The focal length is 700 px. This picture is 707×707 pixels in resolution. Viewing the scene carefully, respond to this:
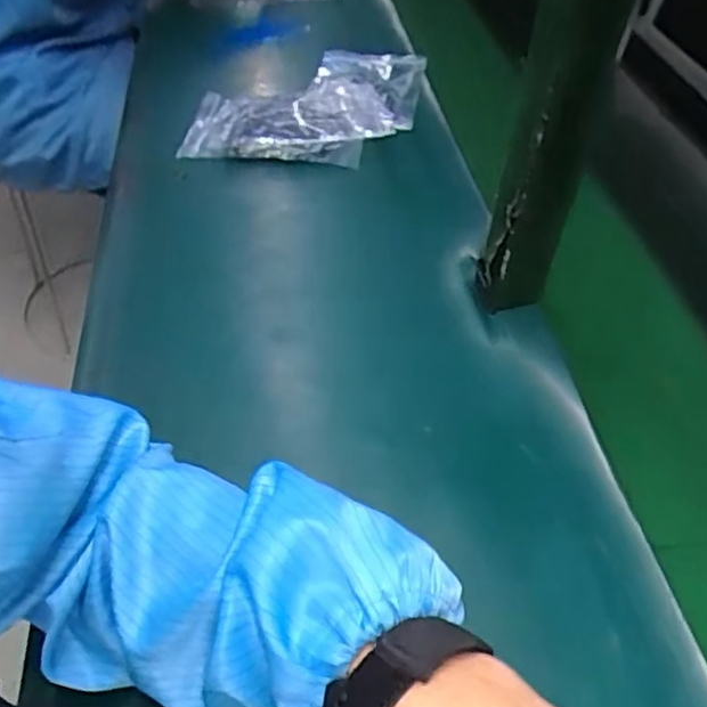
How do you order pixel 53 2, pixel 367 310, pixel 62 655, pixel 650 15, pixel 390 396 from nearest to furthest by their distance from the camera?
pixel 62 655, pixel 390 396, pixel 367 310, pixel 650 15, pixel 53 2

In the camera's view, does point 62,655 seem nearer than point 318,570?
No

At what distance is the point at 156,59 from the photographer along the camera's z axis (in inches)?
47.22

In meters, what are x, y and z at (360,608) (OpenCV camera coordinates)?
(0.003, 0.090, 0.248)

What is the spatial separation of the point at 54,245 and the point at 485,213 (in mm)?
1155

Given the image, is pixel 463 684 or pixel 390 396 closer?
pixel 463 684

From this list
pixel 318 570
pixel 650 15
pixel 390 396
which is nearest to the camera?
pixel 318 570

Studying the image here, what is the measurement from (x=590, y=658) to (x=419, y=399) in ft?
0.638

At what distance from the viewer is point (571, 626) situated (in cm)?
40.1

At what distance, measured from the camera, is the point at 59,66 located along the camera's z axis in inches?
44.24

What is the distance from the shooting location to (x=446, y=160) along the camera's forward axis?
0.722 m

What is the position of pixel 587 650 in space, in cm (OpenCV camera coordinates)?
(13.1, 16.6, 39.2)

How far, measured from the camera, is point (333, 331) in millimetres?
551

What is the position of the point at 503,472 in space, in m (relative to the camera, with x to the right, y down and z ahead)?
(0.099, 0.079, 0.463)

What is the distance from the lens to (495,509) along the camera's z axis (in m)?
0.455

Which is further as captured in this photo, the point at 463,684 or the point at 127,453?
the point at 127,453

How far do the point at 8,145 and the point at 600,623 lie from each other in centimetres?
115.9

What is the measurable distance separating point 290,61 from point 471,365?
64.8 centimetres

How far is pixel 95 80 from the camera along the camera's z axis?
3.796 feet

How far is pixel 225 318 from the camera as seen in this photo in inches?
22.66

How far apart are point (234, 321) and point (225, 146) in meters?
0.272

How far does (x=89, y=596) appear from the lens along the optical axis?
12.60 inches

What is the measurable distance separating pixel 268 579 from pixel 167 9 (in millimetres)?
1095
